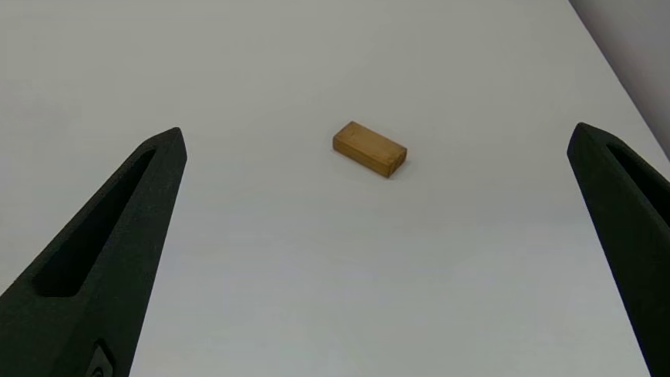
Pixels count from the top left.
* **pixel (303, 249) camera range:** 373mm
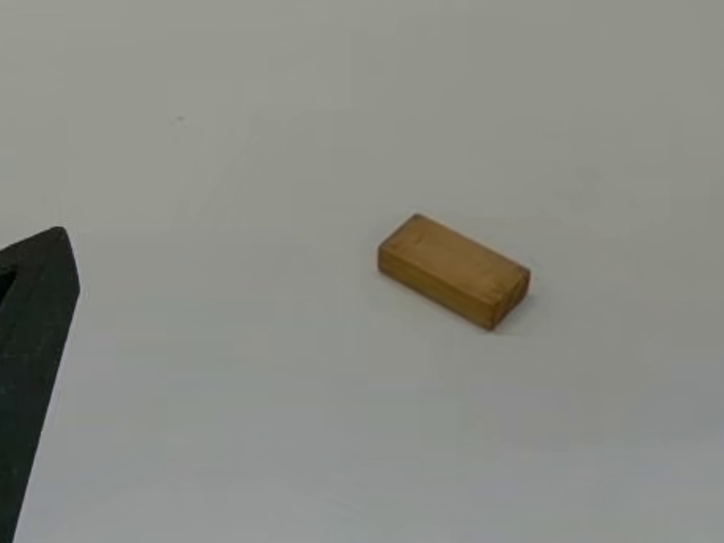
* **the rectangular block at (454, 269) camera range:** 424mm
